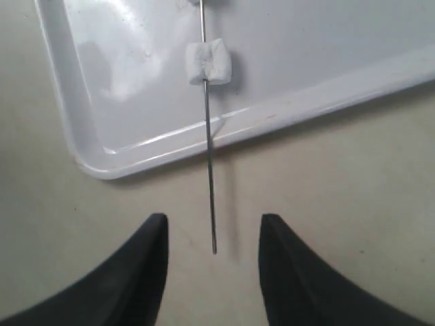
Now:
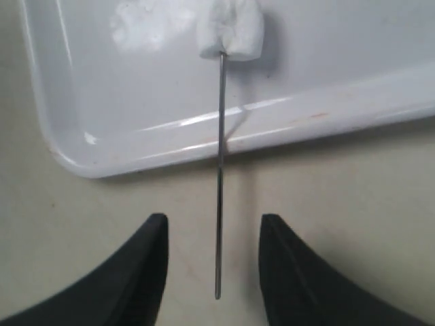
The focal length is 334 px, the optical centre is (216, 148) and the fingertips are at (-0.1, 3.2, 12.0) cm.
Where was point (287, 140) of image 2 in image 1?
[254, 134]
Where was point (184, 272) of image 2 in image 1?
[186, 244]
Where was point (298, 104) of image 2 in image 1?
[258, 110]
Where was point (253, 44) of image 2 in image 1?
[225, 72]
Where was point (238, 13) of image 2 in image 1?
[214, 53]
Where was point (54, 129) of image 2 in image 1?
[79, 145]
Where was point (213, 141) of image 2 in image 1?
[203, 141]
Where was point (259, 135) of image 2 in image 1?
[235, 133]
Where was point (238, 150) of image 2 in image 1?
[222, 145]
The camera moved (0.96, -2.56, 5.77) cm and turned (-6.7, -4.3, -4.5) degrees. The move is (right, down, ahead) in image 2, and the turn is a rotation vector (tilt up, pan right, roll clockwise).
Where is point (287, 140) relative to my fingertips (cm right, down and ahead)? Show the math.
In image 1: (254, 134)
Lens distortion: small
With the camera's turn undone = (254, 134) rotated by (6.7, 4.3, 4.5) degrees = (283, 98)
Shift in y = 98 - 140 = -42 px
Pixels from centre = 98 - 148 = -50 px
Depth = (focal length * move down - pixels from centre * move ahead) / shift = (334 * (-2.56) - (-50) * 5.77) / (-42) = (-855.04 - (-288.5)) / (-42) = -566.54 / (-42) = 13.5 cm
Right of the camera = (x - centre x) * depth / focal length = (287 - 216) * 13.5 / 334 = 2.9 cm
Down from the camera = (y - centre y) * depth / focal length = (140 - 148) * 13.5 / 334 = -0.3 cm
Offset = (right, down, depth) - fingertips = (2.9, -0.3, 13.5) - (-0.1, 3.2, 12.0) = (3.0, -3.5, 1.5) cm
Would closing now pinch that exact spot? no
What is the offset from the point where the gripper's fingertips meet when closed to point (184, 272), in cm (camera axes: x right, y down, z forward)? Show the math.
In image 1: (186, 244)
Lens distortion: small
With the camera's turn undone = (186, 244) rotated by (6.7, 4.3, 4.5) degrees = (206, 201)
Shift in y = 201 - 272 = -71 px
Pixels from centre = 201 - 148 = 53 px
Depth = (focal length * move down - pixels from centre * move ahead) / shift = (334 * (-2.56) - 53 * 5.77) / (-71) = (-855.04 - 305.81) / (-71) = -1160.85 / (-71) = 16.3 cm
Right of the camera = (x - centre x) * depth / focal length = (184 - 216) * 16.3 / 334 = -1.6 cm
Down from the camera = (y - centre y) * depth / focal length = (272 - 148) * 16.3 / 334 = 6.1 cm
Offset = (right, down, depth) - fingertips = (-1.6, 6.1, 16.3) - (-0.1, 3.2, 12.0) = (-1.5, 2.9, 4.3) cm
Would closing now pinch that exact spot? no
